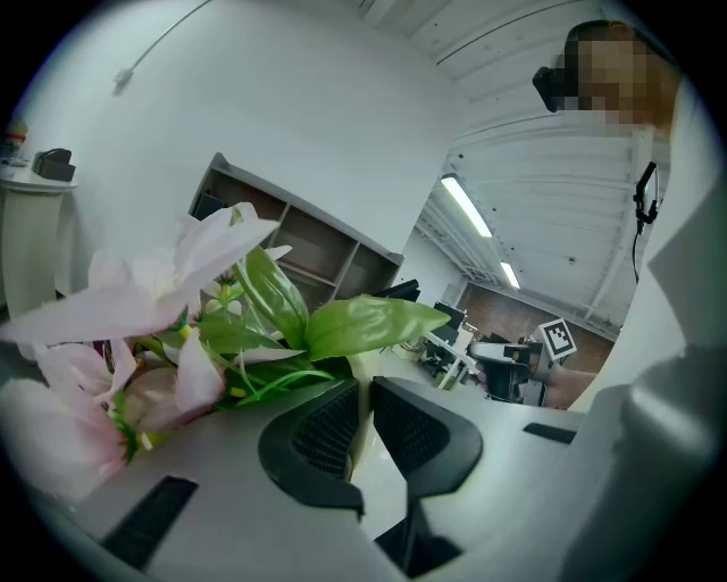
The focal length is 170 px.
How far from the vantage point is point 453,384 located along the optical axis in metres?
2.46

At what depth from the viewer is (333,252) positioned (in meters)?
0.81

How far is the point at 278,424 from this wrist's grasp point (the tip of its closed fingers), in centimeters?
7.0

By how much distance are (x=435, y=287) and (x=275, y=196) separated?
4767mm

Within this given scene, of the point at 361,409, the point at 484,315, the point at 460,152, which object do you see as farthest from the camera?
the point at 484,315

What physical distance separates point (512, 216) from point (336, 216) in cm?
276.9

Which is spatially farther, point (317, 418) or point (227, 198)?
point (227, 198)

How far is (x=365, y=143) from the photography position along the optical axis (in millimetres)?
707

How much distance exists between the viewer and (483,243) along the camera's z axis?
3.11 m

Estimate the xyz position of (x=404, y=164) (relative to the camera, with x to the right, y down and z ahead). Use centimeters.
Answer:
(23.5, -72.4, 83.0)

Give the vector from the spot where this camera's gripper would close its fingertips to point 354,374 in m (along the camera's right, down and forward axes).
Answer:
(-0.013, 0.000, -0.006)

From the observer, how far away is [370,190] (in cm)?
79.6

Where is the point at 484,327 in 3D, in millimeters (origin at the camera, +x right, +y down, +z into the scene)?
(3396, 1021, 4191)

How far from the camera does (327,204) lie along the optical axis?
0.72 m

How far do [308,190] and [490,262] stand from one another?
14.473 feet

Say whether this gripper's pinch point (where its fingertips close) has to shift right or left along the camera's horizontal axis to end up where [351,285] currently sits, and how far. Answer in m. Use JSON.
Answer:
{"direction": "left", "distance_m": 0.071}

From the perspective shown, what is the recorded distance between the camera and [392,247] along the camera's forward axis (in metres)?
0.95

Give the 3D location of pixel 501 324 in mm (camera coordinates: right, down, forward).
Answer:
(3707, 885, 3848)

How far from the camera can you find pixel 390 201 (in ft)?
2.82

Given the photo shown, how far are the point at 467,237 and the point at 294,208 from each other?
3.71 meters

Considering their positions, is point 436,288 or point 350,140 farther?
point 436,288

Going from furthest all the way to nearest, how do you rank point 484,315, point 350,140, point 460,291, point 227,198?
1. point 460,291
2. point 484,315
3. point 350,140
4. point 227,198

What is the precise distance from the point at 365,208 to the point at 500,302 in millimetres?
5049

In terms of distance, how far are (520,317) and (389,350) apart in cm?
358.0

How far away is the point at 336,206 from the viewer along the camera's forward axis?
0.74 m

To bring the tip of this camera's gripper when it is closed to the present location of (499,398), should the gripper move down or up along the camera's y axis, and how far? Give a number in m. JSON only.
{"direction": "down", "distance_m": 0.144}

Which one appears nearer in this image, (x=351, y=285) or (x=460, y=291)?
(x=351, y=285)
